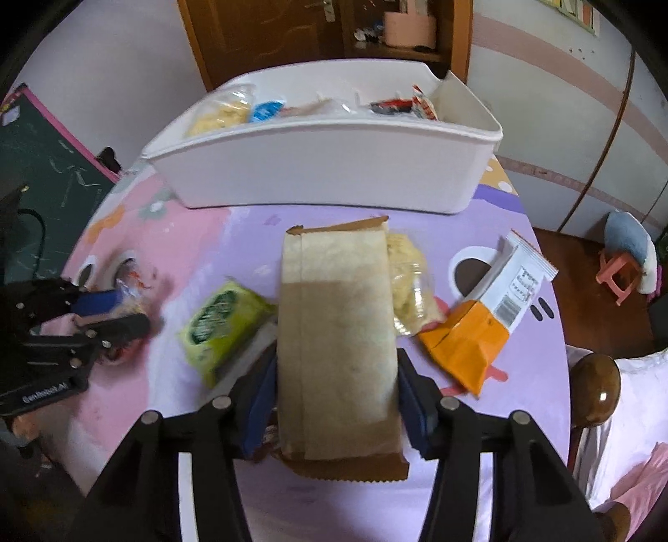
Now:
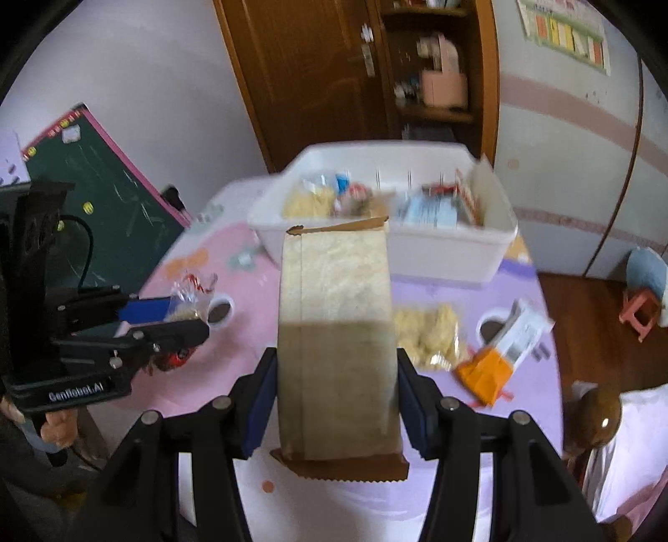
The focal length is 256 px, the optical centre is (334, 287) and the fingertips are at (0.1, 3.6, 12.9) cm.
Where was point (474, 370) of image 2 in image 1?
[450, 335]
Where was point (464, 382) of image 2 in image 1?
[434, 354]
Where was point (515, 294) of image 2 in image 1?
[500, 228]
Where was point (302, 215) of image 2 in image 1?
[205, 130]
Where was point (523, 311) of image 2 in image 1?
[515, 250]
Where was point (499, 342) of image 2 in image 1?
[485, 294]
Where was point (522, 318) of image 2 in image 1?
[515, 260]
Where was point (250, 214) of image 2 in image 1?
[152, 144]
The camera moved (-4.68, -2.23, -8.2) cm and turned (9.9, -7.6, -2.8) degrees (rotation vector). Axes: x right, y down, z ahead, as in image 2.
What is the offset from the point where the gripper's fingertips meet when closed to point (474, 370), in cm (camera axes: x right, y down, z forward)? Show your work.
Same point in image 1: (450, 335)
Lens distortion: too large to triangulate
Depth ~ 19.9 cm
Right of the camera ~ 12.8 cm
Down from the camera ~ 7.6 cm
Offset = (right, down, depth) - fingertips = (12.8, 7.6, 19.9) - (0.1, 3.6, 12.9) = (12.7, 4.0, 7.0) cm
Between the fingers? no
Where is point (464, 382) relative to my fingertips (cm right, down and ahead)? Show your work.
Same point in image 1: (434, 354)
Lens distortion: too large to triangulate
Depth ~ 19.9 cm
Right of the camera ~ 11.8 cm
Down from the camera ~ 8.7 cm
Offset = (right, down, depth) - fingertips = (11.8, 8.7, 19.9) - (0.1, 3.6, 12.9) = (11.7, 5.1, 7.0) cm
Between the fingers? no
